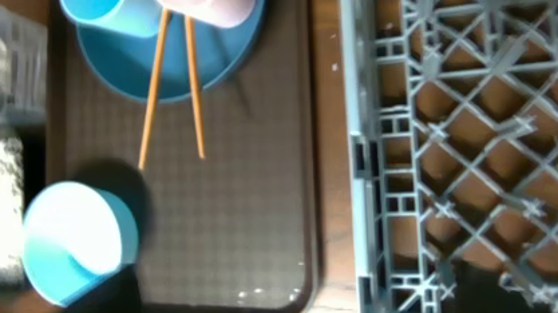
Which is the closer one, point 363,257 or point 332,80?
point 363,257

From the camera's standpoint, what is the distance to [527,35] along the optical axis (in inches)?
13.05

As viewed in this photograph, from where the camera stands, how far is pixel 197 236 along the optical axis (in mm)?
437

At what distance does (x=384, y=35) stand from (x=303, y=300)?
25.0cm

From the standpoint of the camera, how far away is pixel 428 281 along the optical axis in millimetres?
356

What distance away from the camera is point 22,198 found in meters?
0.505

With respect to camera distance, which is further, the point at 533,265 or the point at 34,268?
the point at 34,268

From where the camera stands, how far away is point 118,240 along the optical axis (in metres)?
0.411

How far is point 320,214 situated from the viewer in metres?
0.402

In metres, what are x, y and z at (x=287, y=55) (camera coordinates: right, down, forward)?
(0.008, -0.097, 0.413)

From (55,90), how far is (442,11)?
409 millimetres

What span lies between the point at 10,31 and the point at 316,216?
1.180 ft

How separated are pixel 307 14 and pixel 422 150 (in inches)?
6.55

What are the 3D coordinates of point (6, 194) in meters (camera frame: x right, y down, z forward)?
(-0.318, 0.044, 0.512)

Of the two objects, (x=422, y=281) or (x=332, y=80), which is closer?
(x=422, y=281)

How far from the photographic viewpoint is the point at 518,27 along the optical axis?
33.6 cm

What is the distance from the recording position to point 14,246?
1.659ft

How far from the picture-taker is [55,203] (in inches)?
17.56

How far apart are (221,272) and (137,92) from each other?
194mm

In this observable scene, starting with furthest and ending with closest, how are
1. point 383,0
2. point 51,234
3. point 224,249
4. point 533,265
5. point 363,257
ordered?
point 51,234
point 224,249
point 383,0
point 533,265
point 363,257

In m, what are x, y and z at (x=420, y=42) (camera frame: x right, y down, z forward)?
(0.123, -0.099, 0.368)

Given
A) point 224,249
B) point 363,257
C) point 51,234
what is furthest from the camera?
point 51,234

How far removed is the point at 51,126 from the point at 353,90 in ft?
1.168
